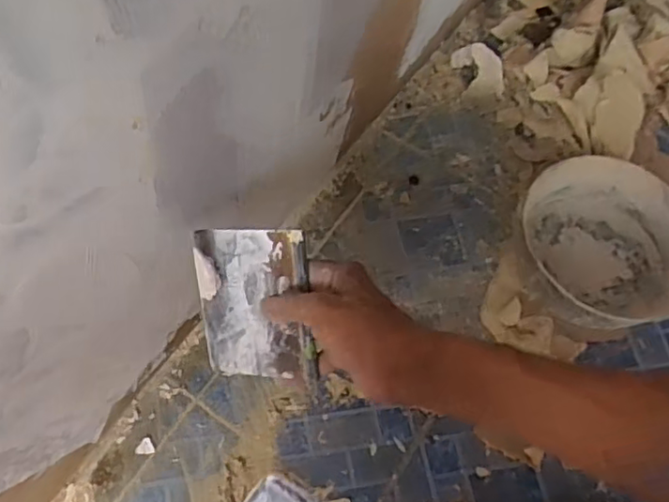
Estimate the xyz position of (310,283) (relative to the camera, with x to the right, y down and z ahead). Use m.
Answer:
(-0.018, 0.023, 0.434)

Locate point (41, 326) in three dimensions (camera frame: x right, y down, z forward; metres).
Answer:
(-0.184, 0.047, 0.368)

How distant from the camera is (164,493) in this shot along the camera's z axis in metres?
0.56

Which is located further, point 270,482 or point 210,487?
point 210,487

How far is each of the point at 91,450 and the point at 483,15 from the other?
2.490ft

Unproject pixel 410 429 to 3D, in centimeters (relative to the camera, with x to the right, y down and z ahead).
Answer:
(7.4, 17.7, 61.6)

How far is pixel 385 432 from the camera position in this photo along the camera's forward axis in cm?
61.2

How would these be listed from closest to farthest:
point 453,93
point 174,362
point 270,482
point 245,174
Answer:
point 270,482, point 245,174, point 174,362, point 453,93

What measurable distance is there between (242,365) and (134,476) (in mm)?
196

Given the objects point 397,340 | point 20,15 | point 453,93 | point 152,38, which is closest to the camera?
point 20,15

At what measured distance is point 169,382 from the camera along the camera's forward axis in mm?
614

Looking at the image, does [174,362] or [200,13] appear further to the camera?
[174,362]

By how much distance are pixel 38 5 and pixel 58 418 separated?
13.83 inches

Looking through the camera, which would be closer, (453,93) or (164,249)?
(164,249)

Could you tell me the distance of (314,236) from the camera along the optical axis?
2.327 ft

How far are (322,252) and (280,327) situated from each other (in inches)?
9.90

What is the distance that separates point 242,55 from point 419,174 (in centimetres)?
39.2

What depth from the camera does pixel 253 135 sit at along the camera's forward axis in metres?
0.50

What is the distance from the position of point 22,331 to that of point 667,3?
0.93 metres

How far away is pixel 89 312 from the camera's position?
16.20 inches

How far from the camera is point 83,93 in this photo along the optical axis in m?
0.29

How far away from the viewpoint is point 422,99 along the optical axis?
816 mm

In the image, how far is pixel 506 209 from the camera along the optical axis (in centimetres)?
74.8
